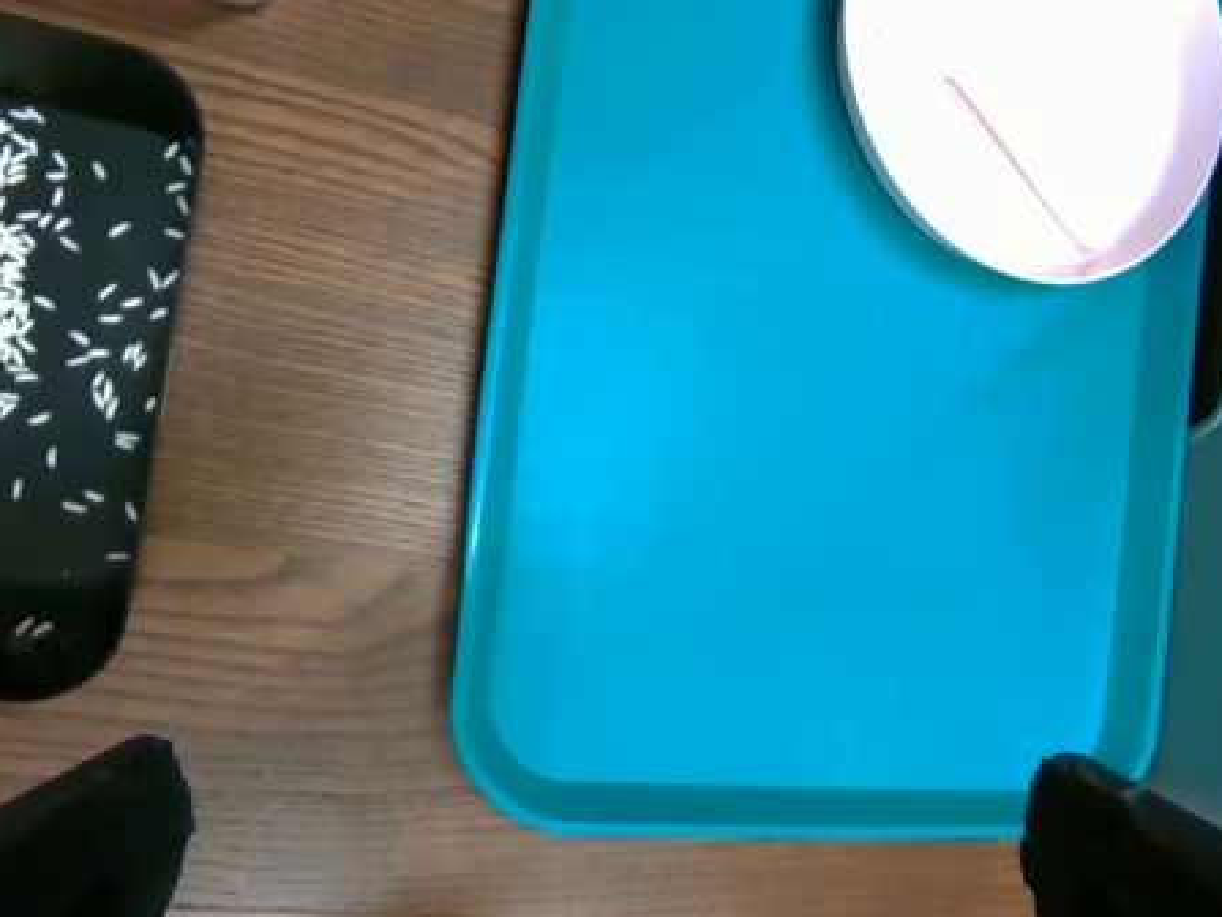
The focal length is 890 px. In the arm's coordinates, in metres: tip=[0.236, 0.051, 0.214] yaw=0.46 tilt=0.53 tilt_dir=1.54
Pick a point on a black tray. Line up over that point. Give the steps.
Black tray: at (15, 555)
Going straight down, the gripper lands at: (432, 572)
Gap right in the picture ≈ -0.129 m
Gap up in the picture ≈ 0.008 m
Picture right, in the arm's axes = (cos(yaw), sin(yaw)) = (cos(0.46), sin(0.46)) = (0.896, 0.444)
Picture up, in the arm's axes = (-sin(yaw), cos(yaw)) = (-0.444, 0.896)
Move = gap right × picture right + gap up × picture up = -0.129 × (0.896, 0.444) + 0.008 × (-0.444, 0.896) = (-0.119, -0.050) m
New position = tip + move = (0.236, 0.051) + (-0.119, -0.050) = (0.117, 0.001) m
Length of the move = √((-0.119)² + (-0.050)²) = 0.129 m
Lined up already (within 0.02 m)? 0.129 ≥ 0.02, so no
